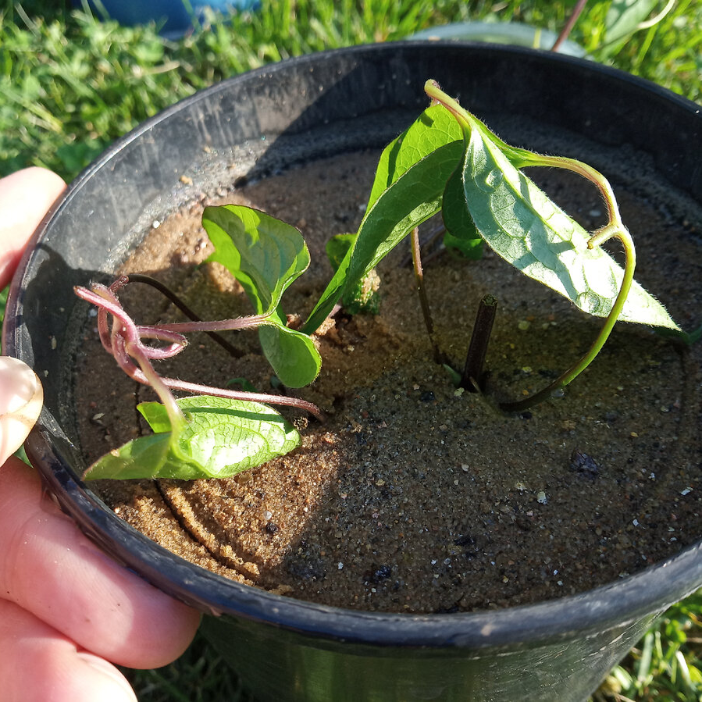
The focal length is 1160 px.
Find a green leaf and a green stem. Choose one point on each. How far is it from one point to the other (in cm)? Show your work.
Green leaf: pixel (201, 440), depth ≈ 18.0 cm
Green stem: pixel (606, 326), depth ≈ 17.7 cm
Offset across the image ≈ 6.5 cm
Depth offset = 18.0 − 17.7 = 0.3 cm
Straight-line distance = √(offset across the image² + depth offset²) = √(6.5² + 0.3²) = 6.5 cm
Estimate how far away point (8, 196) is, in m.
0.23
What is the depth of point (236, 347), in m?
0.23
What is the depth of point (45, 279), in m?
0.21
